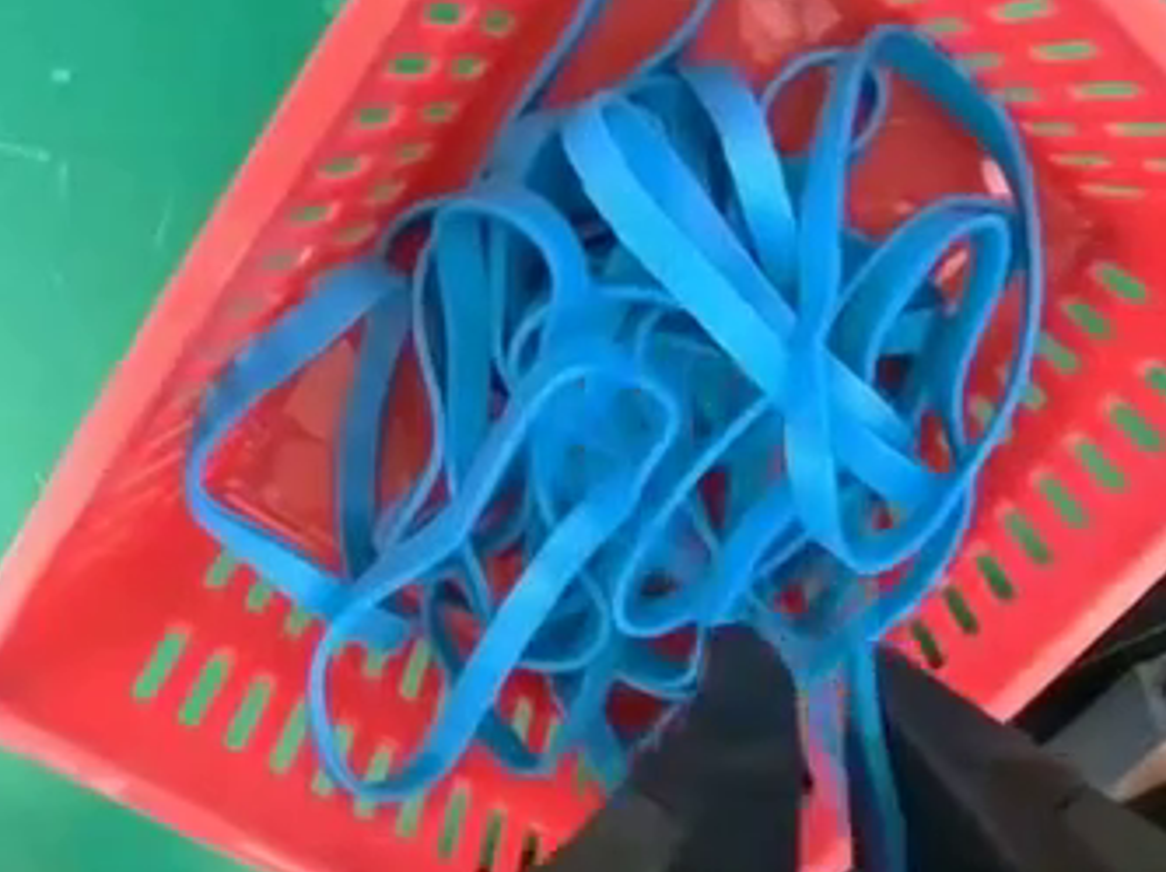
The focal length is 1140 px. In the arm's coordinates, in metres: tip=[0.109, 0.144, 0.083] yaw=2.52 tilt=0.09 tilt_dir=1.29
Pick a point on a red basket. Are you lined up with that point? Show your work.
Red basket: at (208, 716)
Spot straight below the gripper: (780, 472)
Offset right in the image ≈ -0.081 m
Offset up in the image ≈ -0.035 m
Image right, in the arm's axes = (cos(yaw), sin(yaw)) = (cos(2.52), sin(2.52)) = (-0.813, 0.582)
Image up, in the arm's axes = (-sin(yaw), cos(yaw)) = (-0.582, -0.813)
Move = offset right × image right + offset up × image up = -0.081 × (-0.813, 0.582) + (-0.035) × (-0.582, -0.813) = (0.086, -0.019) m
Goal = tip + move = (0.109, 0.144) + (0.086, -0.019) = (0.195, 0.125) m
Distance to move = √(0.086² + (-0.019)²) = 0.088 m
Lined up (within 0.02 m)? 0.088 ≥ 0.02, so no
